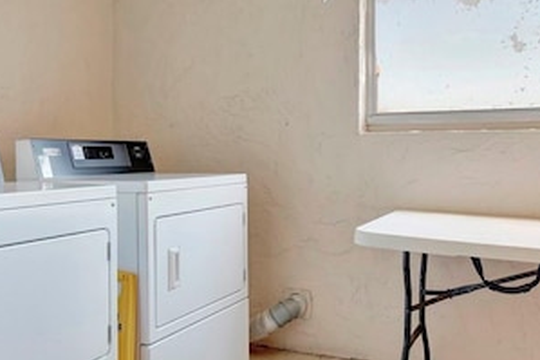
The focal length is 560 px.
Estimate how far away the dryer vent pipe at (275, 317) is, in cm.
265.0
